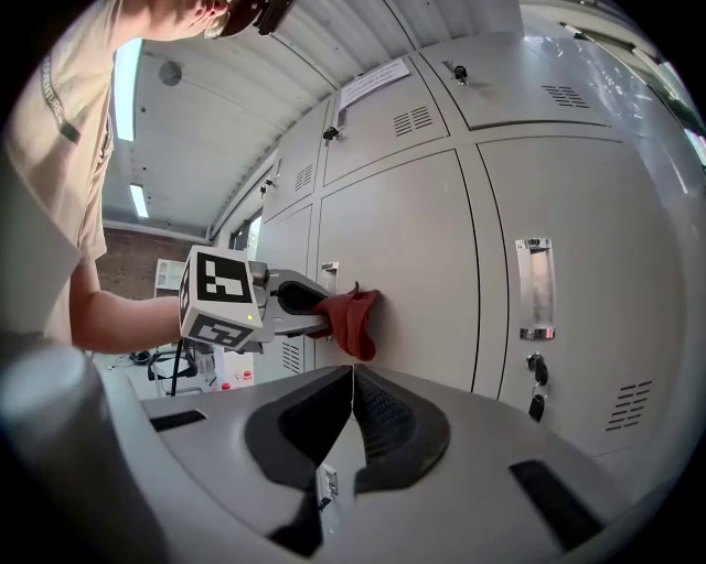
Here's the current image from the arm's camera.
Query: Of the two, pixel [442, 390] and pixel [464, 282], which one is farther back? Answer in JSON.
Result: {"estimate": "pixel [464, 282]"}
Query: Which has the larger distance to the camera, pixel [412, 388] or pixel [426, 153]? Answer in JSON.
Result: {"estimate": "pixel [426, 153]"}
Query: How far does pixel [435, 141] lie from the point of view of this shot? Give it in m. No need to be exact. Answer in JSON.
Result: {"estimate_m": 0.19}
